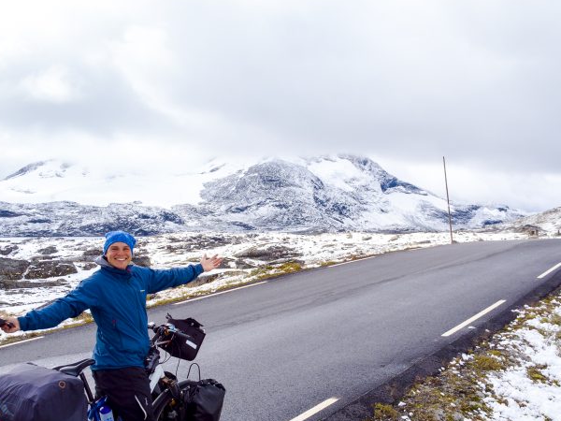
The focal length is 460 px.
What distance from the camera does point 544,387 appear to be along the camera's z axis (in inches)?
292

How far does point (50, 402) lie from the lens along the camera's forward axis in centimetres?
383

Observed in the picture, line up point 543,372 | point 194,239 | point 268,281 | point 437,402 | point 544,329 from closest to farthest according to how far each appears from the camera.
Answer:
1. point 437,402
2. point 543,372
3. point 544,329
4. point 268,281
5. point 194,239

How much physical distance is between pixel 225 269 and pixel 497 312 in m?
14.6

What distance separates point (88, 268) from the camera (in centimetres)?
3406

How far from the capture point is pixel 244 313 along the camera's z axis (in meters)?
12.4

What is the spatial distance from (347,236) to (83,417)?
51272 mm

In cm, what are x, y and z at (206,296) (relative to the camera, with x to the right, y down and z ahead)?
(-243, 288, 1536)

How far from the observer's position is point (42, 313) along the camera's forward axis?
4.21 metres

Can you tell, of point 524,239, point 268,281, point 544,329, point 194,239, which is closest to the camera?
point 544,329

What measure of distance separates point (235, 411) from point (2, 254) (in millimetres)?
49969

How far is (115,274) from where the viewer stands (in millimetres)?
4669

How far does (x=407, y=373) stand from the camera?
7519mm

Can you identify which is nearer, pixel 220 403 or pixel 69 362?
pixel 220 403

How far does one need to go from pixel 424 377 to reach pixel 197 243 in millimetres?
52315

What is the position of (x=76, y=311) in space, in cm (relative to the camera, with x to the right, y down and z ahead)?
(-189, 95, 438)

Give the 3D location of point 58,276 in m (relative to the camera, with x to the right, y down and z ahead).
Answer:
(-13.97, 4.27, 30.06)

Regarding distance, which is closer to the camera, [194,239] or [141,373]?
[141,373]

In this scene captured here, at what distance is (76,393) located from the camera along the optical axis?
4.01 meters

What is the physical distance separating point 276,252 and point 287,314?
1752 cm

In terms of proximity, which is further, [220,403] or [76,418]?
[220,403]

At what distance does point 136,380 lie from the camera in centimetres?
451

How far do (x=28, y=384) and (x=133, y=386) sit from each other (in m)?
0.93
